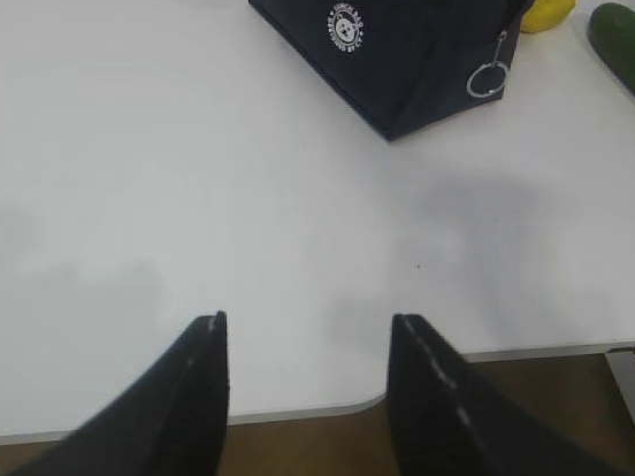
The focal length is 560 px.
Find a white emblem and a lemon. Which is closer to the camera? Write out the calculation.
White emblem: at (343, 21), depth: about 39.3 cm
Lemon: at (556, 1), depth: about 49.3 cm
Depths: 39.3 < 49.3
Closer: white emblem
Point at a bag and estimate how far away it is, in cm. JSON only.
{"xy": [410, 30], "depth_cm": 35.5}
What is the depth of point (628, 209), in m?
0.390
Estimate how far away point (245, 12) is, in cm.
49.6
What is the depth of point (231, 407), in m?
0.293
